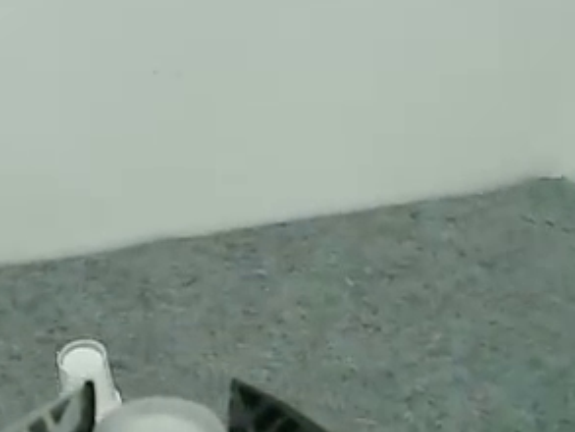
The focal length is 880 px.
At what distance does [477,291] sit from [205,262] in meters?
0.171

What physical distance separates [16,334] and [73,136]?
0.120 meters

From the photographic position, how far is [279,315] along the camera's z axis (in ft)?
1.645

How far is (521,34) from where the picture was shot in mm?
600

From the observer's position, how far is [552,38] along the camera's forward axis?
24.26 inches

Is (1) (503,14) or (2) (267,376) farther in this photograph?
(1) (503,14)

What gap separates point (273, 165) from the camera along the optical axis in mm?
583

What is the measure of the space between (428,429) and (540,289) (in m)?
0.150

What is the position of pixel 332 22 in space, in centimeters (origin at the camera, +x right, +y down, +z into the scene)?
(2.6, -11.2, 52.7)

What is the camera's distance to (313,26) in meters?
0.523

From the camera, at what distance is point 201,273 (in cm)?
51.2

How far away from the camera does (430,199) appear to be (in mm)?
675

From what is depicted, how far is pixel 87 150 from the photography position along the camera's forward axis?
1.687 ft

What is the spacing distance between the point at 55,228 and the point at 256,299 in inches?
5.27

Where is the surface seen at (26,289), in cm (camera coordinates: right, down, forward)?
(-14.5, 4.1, 48.3)

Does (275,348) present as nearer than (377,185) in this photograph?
Yes

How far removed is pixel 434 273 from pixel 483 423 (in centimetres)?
11.1

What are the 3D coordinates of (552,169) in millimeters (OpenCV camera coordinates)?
(206, -35, 720)

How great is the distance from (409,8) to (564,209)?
19.6 cm

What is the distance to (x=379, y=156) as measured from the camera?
621 mm
